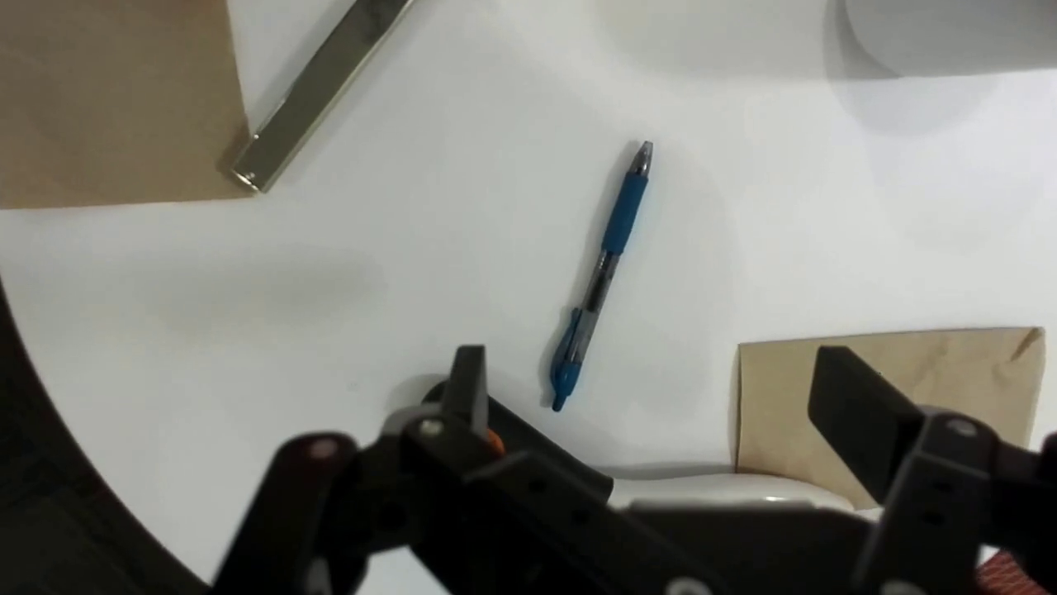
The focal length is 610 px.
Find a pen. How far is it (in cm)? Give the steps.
Position in the image: (566, 362)
Edge pixels: (551, 406), (647, 142)
Span in pixels = √((647 - 551)² + (406 - 142)²) = 281 px
Physical span ≈ 14.3 cm
Distance from the camera = focal length · physical span / span in pixels = 610 · 14.3 / 281 = 31.0 cm
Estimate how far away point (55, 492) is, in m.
1.055
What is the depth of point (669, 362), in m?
0.323
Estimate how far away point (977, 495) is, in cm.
8.9
